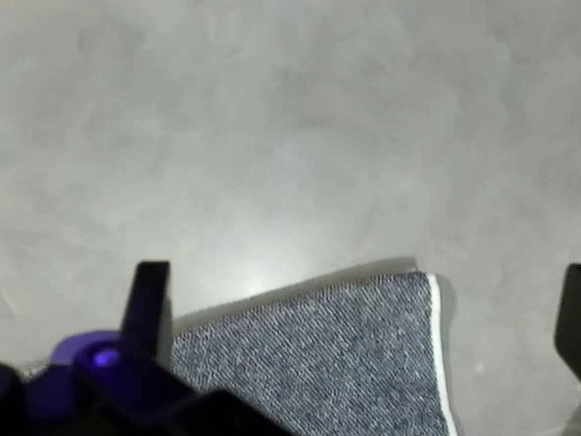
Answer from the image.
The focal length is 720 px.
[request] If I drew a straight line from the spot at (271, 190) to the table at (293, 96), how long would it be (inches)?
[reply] Around 2.9 inches.
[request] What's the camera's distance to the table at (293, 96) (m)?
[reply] That's 0.549 meters.
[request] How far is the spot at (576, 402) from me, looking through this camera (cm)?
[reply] I'd say 69.9 centimeters.
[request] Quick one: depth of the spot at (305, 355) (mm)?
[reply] Maybe 569 millimeters.
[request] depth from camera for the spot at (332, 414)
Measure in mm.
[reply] 585 millimeters from the camera.
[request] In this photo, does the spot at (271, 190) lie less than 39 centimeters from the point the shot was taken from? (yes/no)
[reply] no
